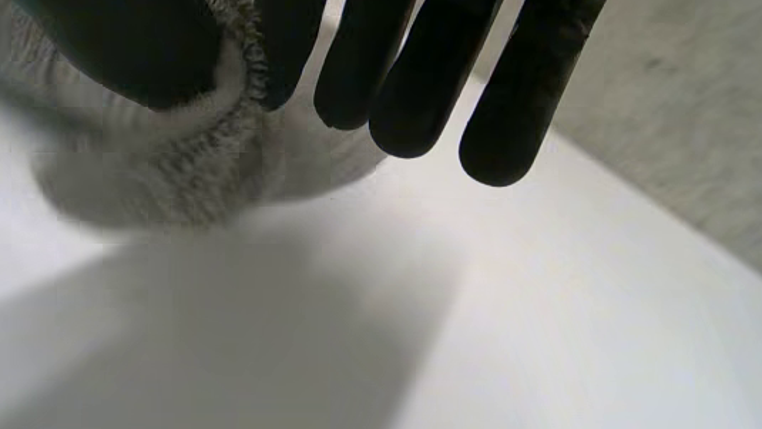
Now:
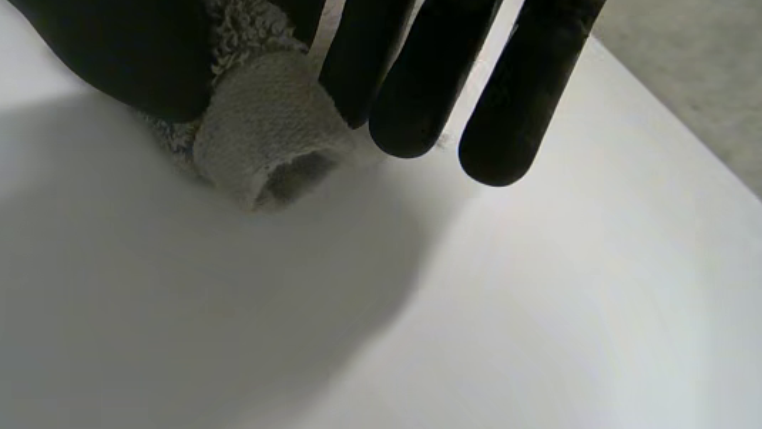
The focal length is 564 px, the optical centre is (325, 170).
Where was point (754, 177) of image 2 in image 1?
[729, 242]
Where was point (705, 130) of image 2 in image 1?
[674, 204]
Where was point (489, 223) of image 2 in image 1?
[509, 360]
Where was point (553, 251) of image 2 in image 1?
[575, 374]
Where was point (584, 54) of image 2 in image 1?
[549, 151]
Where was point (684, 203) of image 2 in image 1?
[676, 285]
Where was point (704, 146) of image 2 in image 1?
[677, 219]
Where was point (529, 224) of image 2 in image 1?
[545, 350]
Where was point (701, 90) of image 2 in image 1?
[662, 167]
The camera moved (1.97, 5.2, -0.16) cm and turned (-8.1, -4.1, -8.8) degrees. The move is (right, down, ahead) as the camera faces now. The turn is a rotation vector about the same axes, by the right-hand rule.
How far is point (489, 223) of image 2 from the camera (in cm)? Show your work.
In image 1: (509, 360)
Lens distortion: small
Corrected for the turn = (509, 360) rotated by (8.1, 4.1, 8.8) degrees = (521, 307)
Disparity in y = 307 - 223 = 84 px
Pixels from centre = 307 - 170 = 137 px
Depth = (focal length × move down - pixels from centre × move ahead) / disparity = (564 × 5.2 - 137 × (-0.16)) / 84 = (2932.8 - (-21.92)) / 84 = 2954.72 / 84 = 35.2 cm
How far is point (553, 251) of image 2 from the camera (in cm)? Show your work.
In image 1: (575, 374)
Lens distortion: small
Corrected for the turn = (575, 374) rotated by (8.1, 4.1, 8.8) degrees = (584, 331)
Disparity in y = 331 - 251 = 80 px
Pixels from centre = 331 - 170 = 161 px
Depth = (focal length × move down - pixels from centre × move ahead) / disparity = (564 × 5.2 - 161 × (-0.16)) / 80 = (2932.8 - (-25.76)) / 80 = 2958.56 / 80 = 37.0 cm
